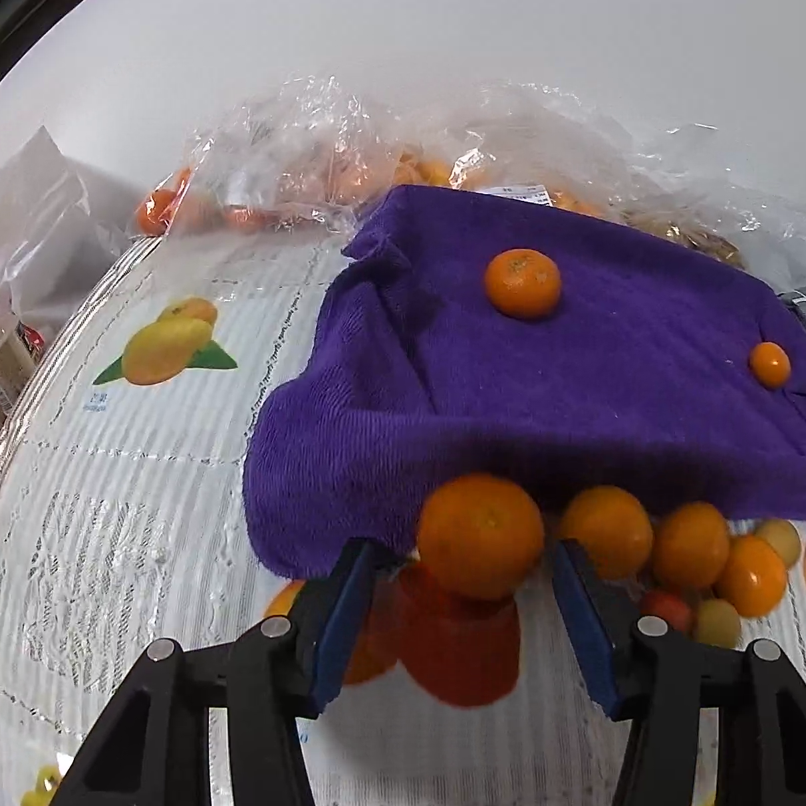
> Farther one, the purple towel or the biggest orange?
the purple towel
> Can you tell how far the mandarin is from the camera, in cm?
19.2 cm
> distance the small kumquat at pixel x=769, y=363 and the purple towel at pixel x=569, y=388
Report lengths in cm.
16.0 cm
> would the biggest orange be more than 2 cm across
yes
